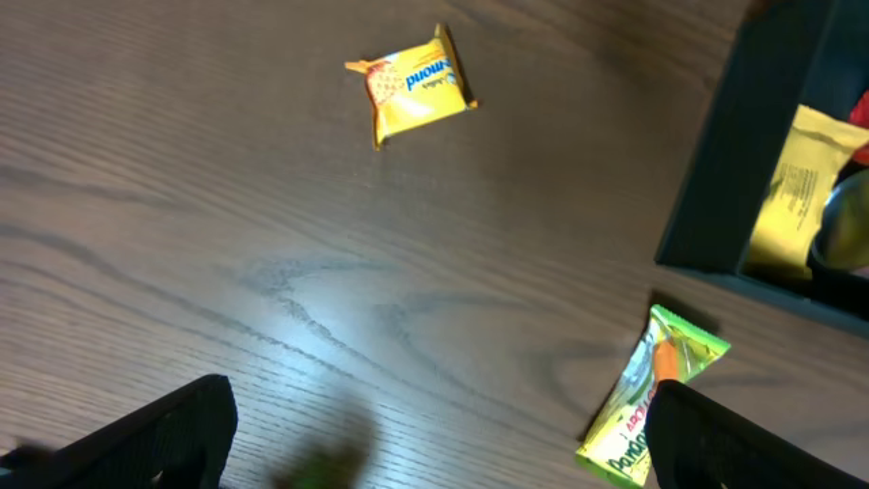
Tell me how the hand must move, in its own frame, to be at the yellow snack packet @ (414, 83). Reply in plain English. I'd say 1.5 centimeters to the left, 4.0 centimeters up and 23.0 centimeters forward.
Distance from the jaw tips to the green-and-orange packet @ (676, 351) along the approach axis? Reply in plain English. 16.0 centimeters ahead.
Q: lateral offset of the green-and-orange packet @ (676, 351) from the end effector's fingertips. Reply in plain English. 15.9 centimeters to the right, roughly.
